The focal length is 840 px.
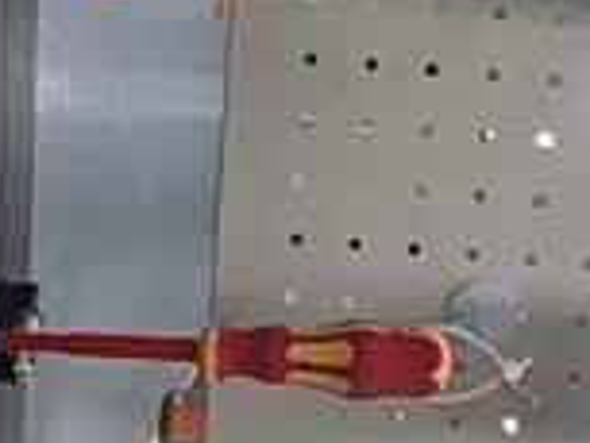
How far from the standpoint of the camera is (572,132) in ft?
1.31

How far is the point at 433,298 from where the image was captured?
414 mm

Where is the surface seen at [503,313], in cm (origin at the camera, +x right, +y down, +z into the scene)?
(10.4, 4.6, 41.0)

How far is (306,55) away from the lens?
1.323ft

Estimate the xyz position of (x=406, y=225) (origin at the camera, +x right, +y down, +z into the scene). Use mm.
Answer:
(56, 2, 409)

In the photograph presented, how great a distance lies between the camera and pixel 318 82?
0.40 meters

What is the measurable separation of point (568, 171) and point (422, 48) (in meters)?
0.09

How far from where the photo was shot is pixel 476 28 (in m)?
0.39

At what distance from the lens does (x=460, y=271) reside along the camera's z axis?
1.348ft

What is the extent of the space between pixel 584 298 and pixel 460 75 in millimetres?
127

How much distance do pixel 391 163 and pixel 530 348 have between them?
0.12 metres

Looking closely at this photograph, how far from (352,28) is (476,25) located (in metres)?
0.06

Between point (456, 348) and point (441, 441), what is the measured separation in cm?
5.0

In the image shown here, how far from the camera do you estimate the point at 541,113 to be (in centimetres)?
39.8

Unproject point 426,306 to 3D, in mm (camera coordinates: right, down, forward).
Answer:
(66, 42, 414)

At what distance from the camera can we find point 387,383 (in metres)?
0.33

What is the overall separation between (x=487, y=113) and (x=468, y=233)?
0.193 feet

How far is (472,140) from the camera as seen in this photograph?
1.318 feet
